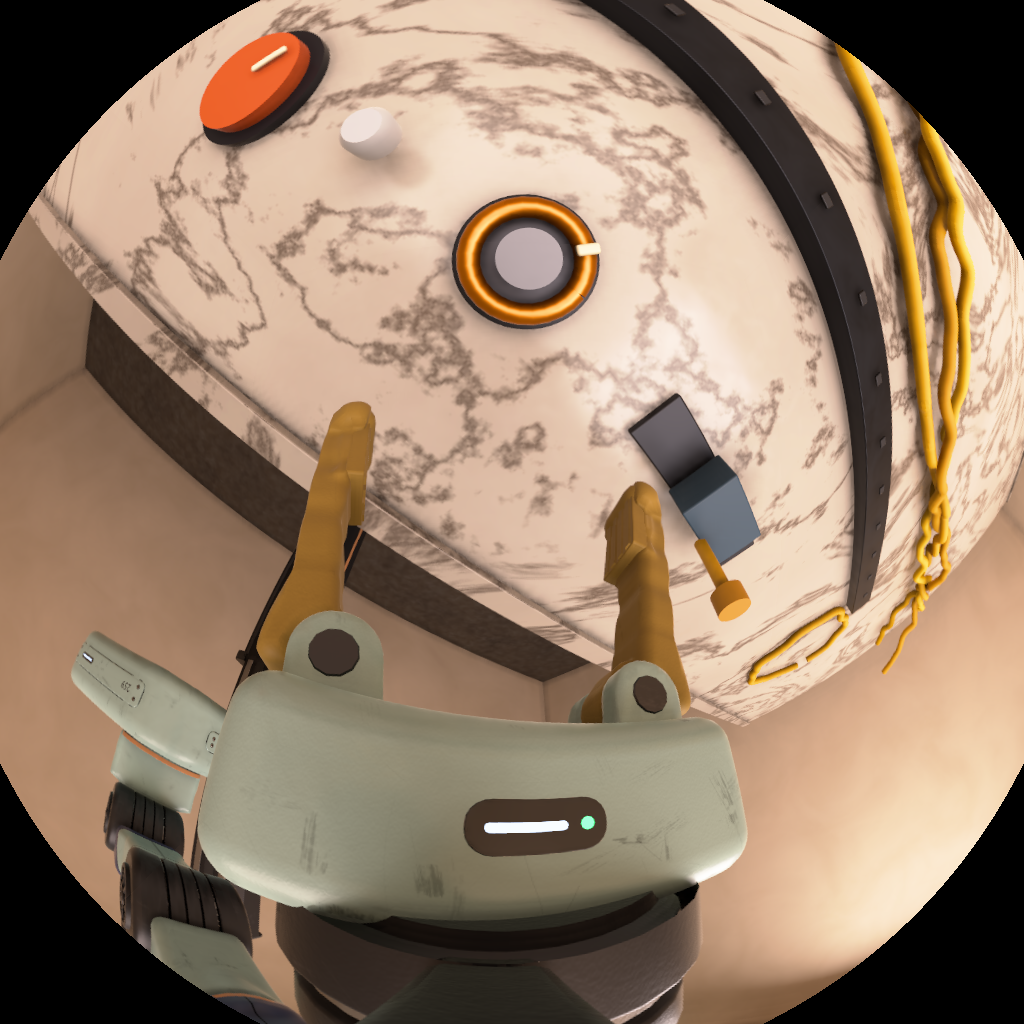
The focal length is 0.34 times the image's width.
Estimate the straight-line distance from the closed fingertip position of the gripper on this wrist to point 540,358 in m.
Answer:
0.121

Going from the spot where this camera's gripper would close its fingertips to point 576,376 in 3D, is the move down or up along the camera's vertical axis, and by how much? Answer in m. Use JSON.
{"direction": "up", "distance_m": 0.077}

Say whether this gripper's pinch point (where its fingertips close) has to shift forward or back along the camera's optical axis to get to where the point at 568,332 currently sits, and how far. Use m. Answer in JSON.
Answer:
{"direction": "forward", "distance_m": 0.069}

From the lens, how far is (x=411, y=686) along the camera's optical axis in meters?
1.523

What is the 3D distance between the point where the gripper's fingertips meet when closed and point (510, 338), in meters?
0.121

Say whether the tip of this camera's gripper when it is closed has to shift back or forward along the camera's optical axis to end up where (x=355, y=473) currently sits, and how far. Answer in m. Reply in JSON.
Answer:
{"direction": "back", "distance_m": 0.045}

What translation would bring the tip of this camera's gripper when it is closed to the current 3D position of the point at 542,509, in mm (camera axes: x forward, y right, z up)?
(161, 31, -15)

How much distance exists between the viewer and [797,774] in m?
0.813

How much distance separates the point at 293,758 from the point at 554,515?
0.281 meters

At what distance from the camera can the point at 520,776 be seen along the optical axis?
0.035 meters

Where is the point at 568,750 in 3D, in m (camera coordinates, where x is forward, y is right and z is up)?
(0.040, 0.008, -0.033)

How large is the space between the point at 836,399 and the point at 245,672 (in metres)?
0.808

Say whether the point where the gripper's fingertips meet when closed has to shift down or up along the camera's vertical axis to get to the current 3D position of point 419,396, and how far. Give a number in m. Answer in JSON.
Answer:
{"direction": "up", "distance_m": 0.066}

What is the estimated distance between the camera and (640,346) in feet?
0.682

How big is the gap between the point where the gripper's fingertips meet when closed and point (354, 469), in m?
0.060

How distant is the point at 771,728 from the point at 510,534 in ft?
5.713

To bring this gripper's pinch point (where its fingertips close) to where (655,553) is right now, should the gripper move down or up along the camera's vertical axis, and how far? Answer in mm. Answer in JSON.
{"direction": "down", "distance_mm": 31}

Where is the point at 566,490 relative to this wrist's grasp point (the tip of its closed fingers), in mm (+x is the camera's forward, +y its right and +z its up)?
(149, 50, 1)

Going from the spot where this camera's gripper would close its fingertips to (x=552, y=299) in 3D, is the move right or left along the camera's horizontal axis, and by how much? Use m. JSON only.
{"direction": "right", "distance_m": 0.028}

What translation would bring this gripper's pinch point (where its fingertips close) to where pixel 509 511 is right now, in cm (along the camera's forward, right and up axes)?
(16.2, 0.2, -1.6)
